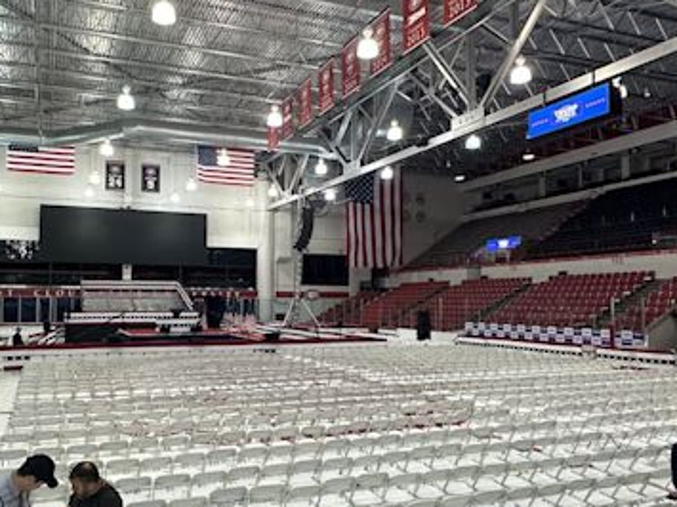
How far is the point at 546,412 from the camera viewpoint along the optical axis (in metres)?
8.73

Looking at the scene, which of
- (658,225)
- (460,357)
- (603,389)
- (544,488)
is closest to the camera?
(544,488)

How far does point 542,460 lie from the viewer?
6.03 metres

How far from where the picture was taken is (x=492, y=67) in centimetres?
1985

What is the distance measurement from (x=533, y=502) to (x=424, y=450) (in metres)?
1.03

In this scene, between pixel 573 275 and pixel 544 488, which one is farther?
pixel 573 275

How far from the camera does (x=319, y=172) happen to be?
890 inches

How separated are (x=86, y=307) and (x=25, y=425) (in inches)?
775

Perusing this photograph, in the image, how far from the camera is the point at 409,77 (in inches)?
711

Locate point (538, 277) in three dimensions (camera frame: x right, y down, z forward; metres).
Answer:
(8.85, 1.04, 28.27)

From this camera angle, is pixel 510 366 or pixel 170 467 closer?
pixel 170 467

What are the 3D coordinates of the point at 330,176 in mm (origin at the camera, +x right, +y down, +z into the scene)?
(-482, -3812, 29140)

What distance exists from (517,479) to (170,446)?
12.1 ft

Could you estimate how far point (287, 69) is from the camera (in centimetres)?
1856

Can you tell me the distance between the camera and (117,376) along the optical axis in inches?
426

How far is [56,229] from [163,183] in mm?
5889

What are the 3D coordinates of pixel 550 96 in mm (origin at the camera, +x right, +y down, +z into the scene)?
(4151, -3162, 12394)

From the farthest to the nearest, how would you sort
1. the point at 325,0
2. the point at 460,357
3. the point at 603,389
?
1. the point at 460,357
2. the point at 325,0
3. the point at 603,389

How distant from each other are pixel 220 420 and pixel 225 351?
10.1 metres

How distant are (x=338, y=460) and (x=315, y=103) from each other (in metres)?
12.5

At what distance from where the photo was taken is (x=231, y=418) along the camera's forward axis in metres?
7.64

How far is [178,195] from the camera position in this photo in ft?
99.1
